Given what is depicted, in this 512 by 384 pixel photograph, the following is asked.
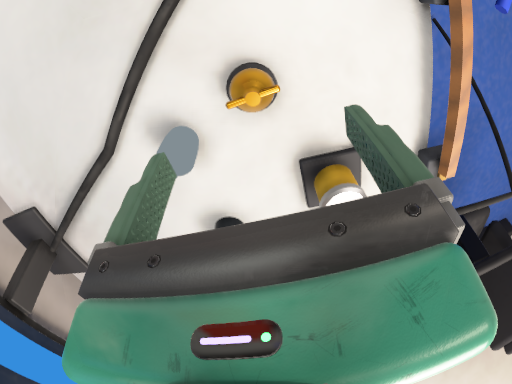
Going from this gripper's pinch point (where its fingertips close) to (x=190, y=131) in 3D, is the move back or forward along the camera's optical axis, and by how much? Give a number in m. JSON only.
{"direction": "forward", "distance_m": 0.159}

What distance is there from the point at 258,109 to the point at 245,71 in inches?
1.76

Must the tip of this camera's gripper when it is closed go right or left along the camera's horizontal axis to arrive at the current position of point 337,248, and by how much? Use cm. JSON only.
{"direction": "right", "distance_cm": 2.0}

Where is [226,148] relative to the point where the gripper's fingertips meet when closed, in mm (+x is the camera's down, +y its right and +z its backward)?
(-28, -38, -188)

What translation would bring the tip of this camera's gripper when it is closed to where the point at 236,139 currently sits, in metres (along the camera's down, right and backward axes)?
(-0.039, -0.024, -0.180)

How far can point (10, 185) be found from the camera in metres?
0.352

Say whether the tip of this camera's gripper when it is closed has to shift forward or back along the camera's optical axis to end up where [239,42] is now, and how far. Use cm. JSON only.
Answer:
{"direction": "forward", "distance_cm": 10.1}

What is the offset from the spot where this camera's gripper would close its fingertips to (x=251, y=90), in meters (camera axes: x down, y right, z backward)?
(-0.073, -0.004, -0.096)

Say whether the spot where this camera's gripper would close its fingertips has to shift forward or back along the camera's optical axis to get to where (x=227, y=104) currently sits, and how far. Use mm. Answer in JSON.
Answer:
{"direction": "forward", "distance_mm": 105}

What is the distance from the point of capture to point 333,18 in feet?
0.761

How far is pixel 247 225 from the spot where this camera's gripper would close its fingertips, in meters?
0.090

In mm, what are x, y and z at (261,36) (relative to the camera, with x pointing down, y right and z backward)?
(-172, 6, -247)

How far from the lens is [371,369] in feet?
0.110

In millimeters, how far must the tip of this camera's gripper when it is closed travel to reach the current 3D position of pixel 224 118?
176

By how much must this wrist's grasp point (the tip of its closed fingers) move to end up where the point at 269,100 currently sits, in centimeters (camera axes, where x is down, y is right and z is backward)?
(-6.9, 1.6, -11.6)

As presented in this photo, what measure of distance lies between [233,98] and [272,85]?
45 mm

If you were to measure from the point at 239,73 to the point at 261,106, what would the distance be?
0.044m

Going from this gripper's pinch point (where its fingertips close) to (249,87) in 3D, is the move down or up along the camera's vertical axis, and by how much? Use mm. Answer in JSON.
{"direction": "up", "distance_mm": 77}

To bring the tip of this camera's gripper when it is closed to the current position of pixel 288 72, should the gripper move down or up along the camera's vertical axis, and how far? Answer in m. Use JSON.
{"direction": "up", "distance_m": 0.109}

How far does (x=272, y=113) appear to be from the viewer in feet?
1.011
